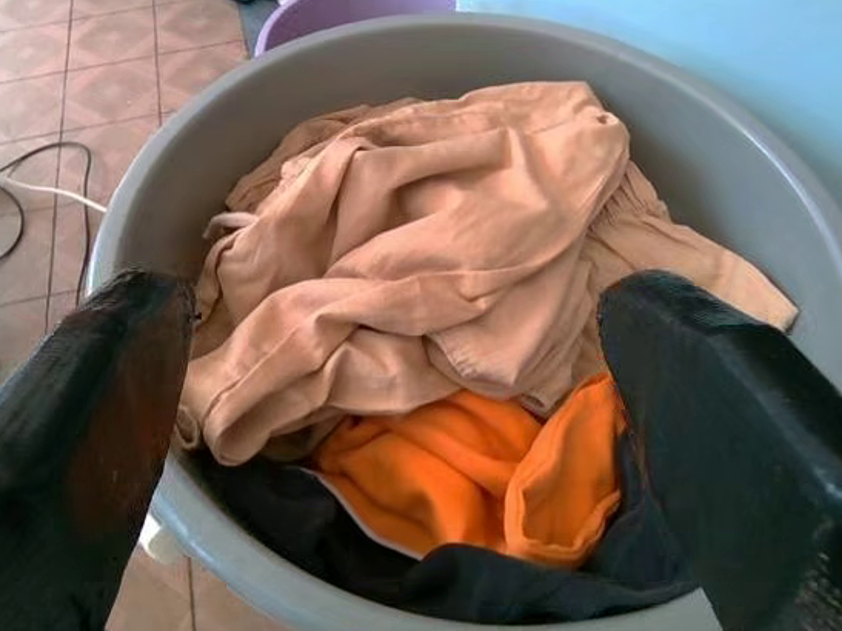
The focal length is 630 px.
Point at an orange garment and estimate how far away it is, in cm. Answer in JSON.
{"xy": [464, 470], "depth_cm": 25.7}
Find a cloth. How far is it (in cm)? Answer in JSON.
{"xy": [405, 262], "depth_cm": 26.4}
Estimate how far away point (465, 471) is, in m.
0.257
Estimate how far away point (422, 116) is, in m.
0.319
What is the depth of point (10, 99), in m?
1.197
